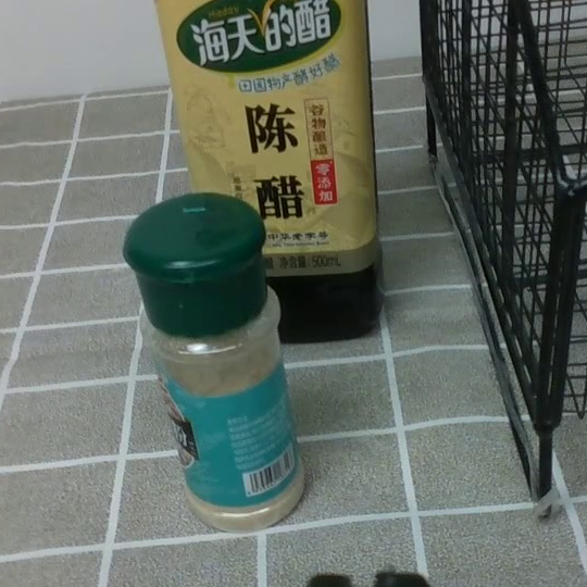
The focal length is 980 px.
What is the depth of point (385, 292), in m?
0.391
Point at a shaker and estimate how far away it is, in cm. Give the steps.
Location: (216, 366)
Edges: (159, 377), (280, 347)
Size in the image = √((280 − 159)² + (377 − 347)²) = 125 px
Physical size ≈ 3.4 cm
Distance from the camera = focal length × physical size / size in the image = 980 × 3.4 / 125 = 26.7 cm
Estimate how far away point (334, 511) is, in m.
0.306
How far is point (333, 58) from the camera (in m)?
0.291
